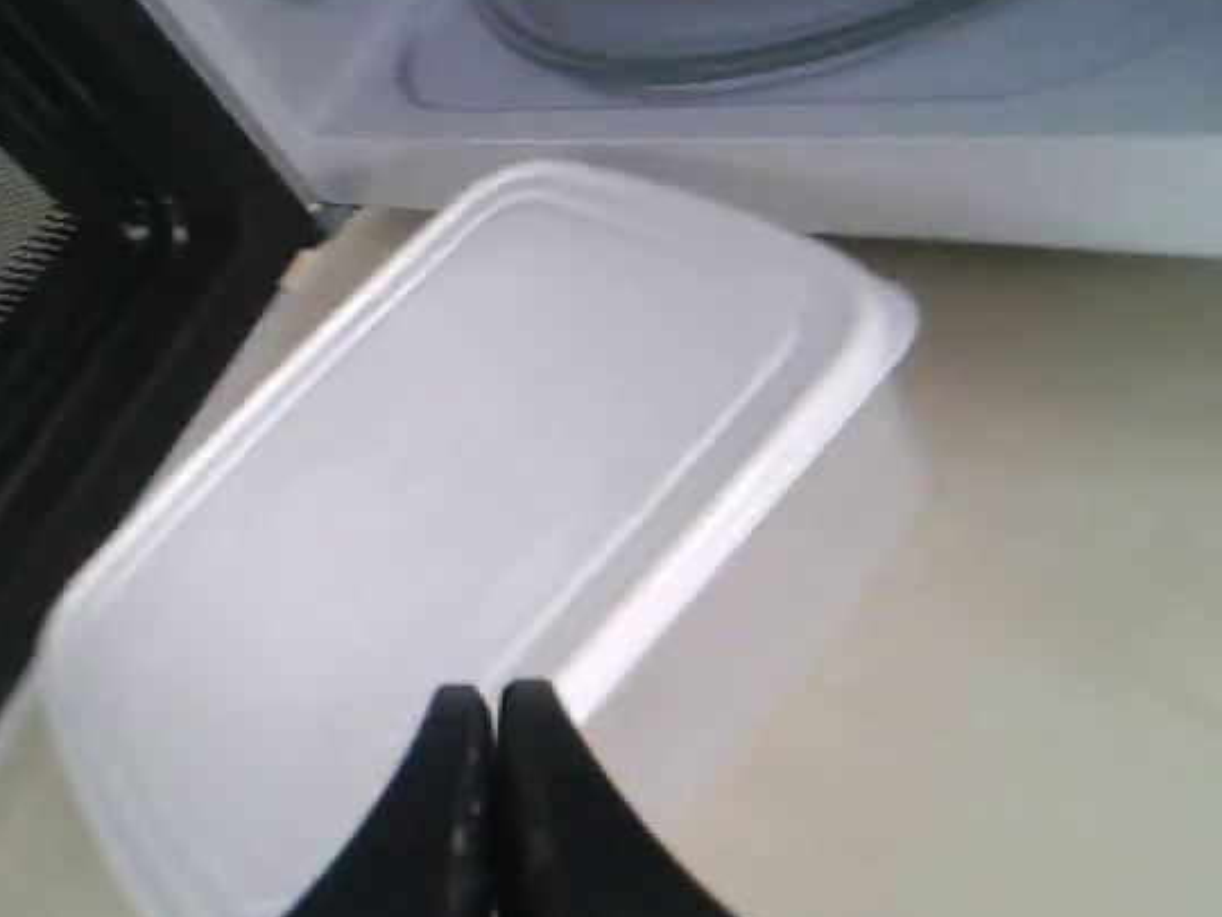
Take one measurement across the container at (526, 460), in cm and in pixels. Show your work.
Real span ≈ 14.5 cm
Edge pixels: (282, 369), (694, 787)
Span in the image = √((694 − 282)² + (787 − 369)²) = 587 px
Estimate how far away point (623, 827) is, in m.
0.087
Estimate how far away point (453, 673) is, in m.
0.210
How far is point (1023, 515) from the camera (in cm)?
23.4
